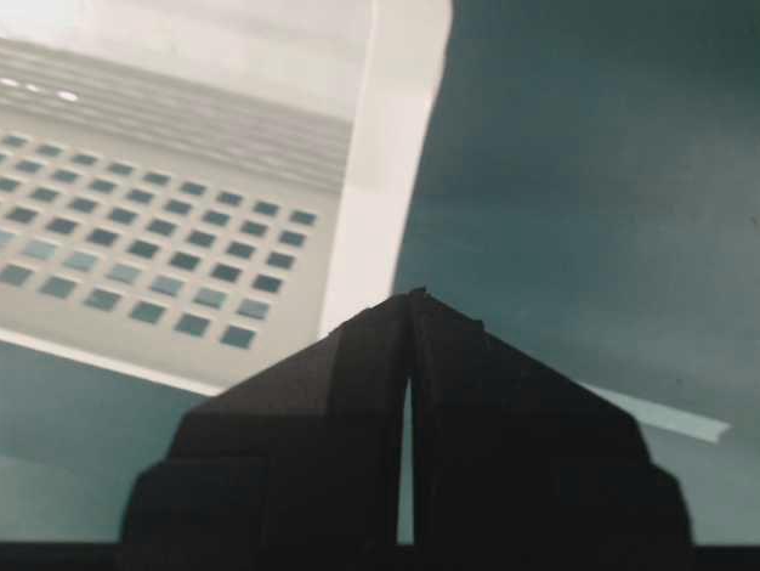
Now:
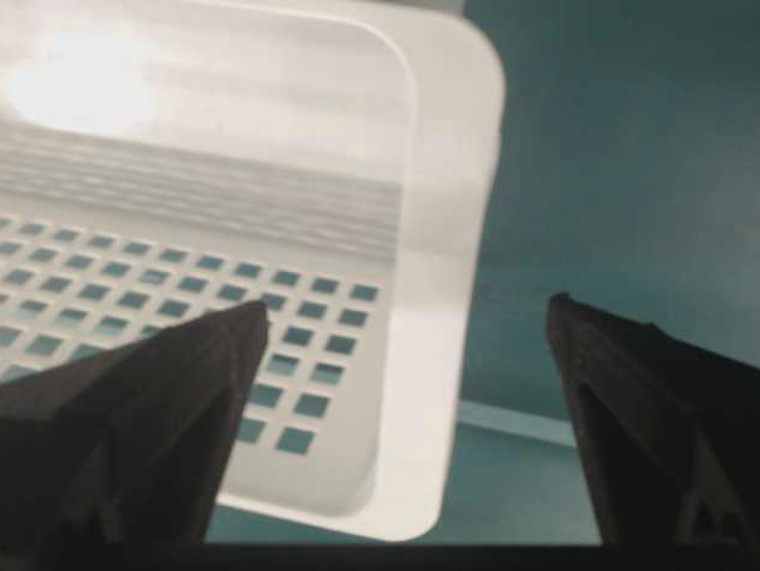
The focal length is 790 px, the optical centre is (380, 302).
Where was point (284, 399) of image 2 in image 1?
[227, 302]
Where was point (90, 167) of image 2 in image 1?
[41, 78]
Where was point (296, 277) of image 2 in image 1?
[239, 199]
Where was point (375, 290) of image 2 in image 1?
[314, 217]
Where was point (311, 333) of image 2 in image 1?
[253, 248]
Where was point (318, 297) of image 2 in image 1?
[260, 218]
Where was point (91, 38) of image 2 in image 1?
out of view
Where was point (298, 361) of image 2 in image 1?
[240, 271]
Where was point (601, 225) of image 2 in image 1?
[520, 170]
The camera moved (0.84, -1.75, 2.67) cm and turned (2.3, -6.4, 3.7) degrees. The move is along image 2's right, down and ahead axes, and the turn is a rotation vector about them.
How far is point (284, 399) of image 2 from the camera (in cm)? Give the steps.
Same point in image 1: (227, 302)
Lens distortion: small
With the camera's turn undone = (227, 302) rotated by (-2.3, 6.4, -3.7) degrees = (318, 340)
Shift in y = 340 − 399 = -59 px
Pixels from centre = 340 − 302 = 38 px
Depth = (focal length × move down − pixels from centre × move ahead) / shift = (790 × (-1.75) − 38 × 2.67) / (-59) = (-1382.5 − 101.46) / (-59) = -1483.96 / (-59) = 25.2 cm
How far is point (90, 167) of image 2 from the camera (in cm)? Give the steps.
Same point in image 1: (41, 78)
Lens distortion: small
With the camera's turn undone = (41, 78) rotated by (-2.3, 6.4, -3.7) degrees = (132, 139)
Shift in x = 132 − 90 = 42 px
Pixels from centre = 132 − 380 = -248 px
Depth = (focal length × move right − pixels from centre × move ahead) / shift = (790 × 0.84 − (-248) × 2.67) / 42 = (663.6 − (-662.16)) / 42 = 1325.76 / 42 = 31.6 cm
